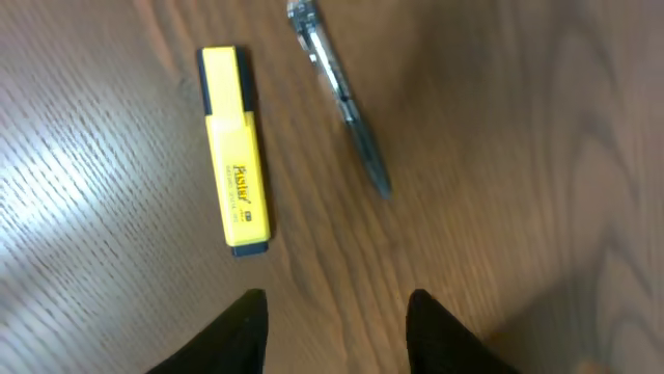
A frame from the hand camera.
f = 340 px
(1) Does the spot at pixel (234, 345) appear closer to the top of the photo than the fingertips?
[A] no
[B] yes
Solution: A
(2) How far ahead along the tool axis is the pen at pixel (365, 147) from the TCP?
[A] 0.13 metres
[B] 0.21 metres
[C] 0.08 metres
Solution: A
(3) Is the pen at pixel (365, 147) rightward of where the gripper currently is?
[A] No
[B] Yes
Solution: B
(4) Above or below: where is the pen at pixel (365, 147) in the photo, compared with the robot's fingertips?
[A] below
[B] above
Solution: B
